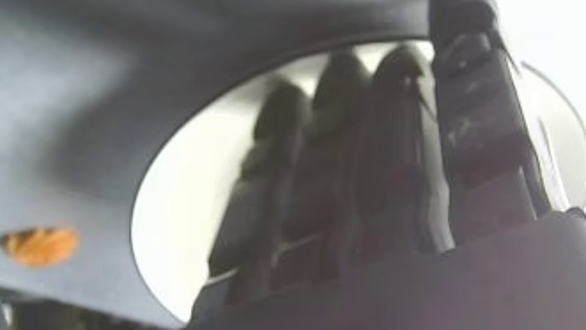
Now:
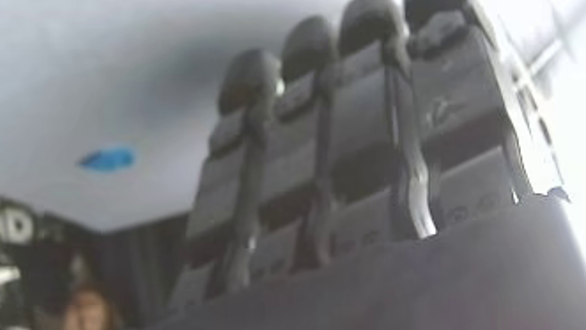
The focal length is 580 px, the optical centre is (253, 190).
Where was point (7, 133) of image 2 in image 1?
[125, 274]
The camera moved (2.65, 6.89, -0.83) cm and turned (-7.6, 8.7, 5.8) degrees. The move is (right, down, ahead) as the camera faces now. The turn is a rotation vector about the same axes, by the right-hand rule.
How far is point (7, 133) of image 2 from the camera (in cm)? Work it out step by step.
Match in image 1: (125, 274)
Lens distortion: small
Corrected for the turn = (125, 274) rotated by (7.6, -8.7, -5.8) degrees = (37, 216)
Disparity in y = 216 - 133 = 83 px
Pixels from centre = 216 - 190 = 26 px
Depth = (focal length × move down - pixels from centre × move ahead) / disparity = (580 × 6.89 - 26 × (-0.83)) / 83 = (3996.2 - (-21.58)) / 83 = 4017.78 / 83 = 48.4 cm
